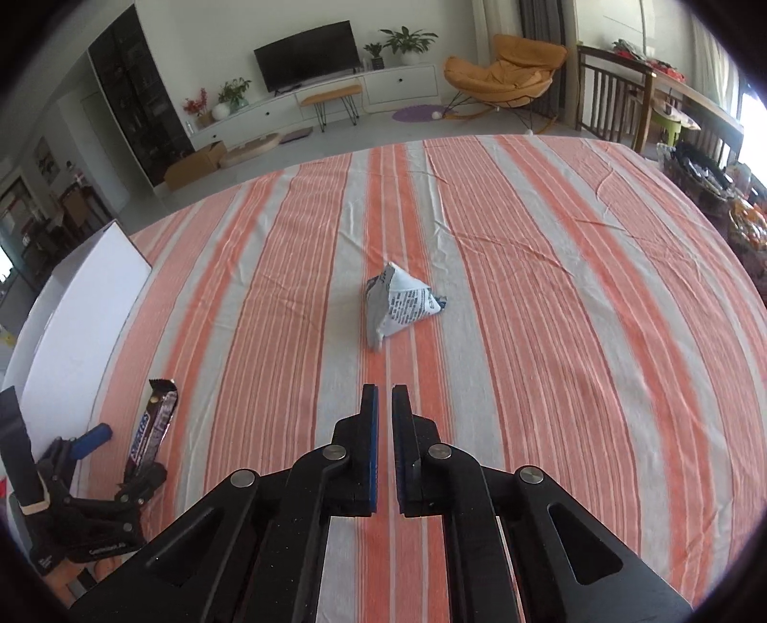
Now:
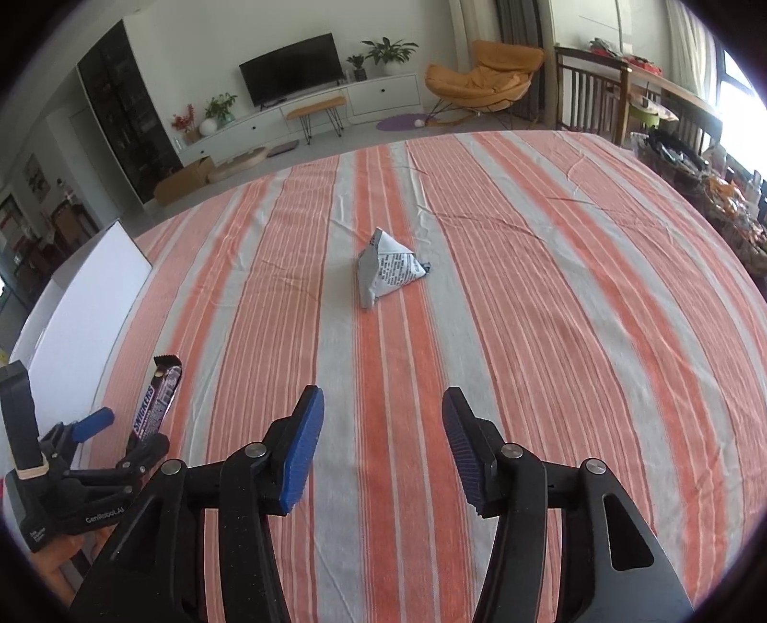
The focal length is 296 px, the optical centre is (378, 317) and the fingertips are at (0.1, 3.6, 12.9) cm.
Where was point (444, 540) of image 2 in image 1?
[435, 597]
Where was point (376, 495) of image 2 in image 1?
[373, 551]
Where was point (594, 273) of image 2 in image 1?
[622, 318]
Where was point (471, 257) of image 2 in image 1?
[492, 291]
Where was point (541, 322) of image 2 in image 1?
[562, 377]
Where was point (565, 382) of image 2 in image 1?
[578, 447]
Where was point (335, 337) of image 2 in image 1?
[338, 379]
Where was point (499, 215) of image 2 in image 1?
[524, 240]
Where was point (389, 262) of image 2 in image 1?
[400, 301]
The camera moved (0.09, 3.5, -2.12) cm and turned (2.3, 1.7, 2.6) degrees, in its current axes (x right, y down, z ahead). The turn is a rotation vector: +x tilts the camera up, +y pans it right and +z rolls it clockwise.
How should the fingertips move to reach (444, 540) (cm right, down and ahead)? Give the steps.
Same point in image 1: (435, 597)
Lens distortion: too large to triangulate
Depth by eye ≈ 11.4 cm
Right of the camera ≈ 3.2 cm
Down from the camera ≈ 11.1 cm
From the fingertips = (right, down, depth) - fingertips = (3.2, 11.1, 11.4) - (0.1, 3.6, 12.9) = (3.1, 7.5, -1.5) cm
Between the fingers? no
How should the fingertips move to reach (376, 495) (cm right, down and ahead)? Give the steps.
Same point in image 1: (373, 551)
Lens distortion: too large to triangulate
Depth by eye ≈ 13.6 cm
Right of the camera ≈ -0.1 cm
Down from the camera ≈ 9.4 cm
From the fingertips = (right, down, depth) - fingertips = (-0.1, 9.4, 13.6) - (0.1, 3.6, 12.9) = (-0.2, 5.8, 0.7) cm
Between the fingers? no
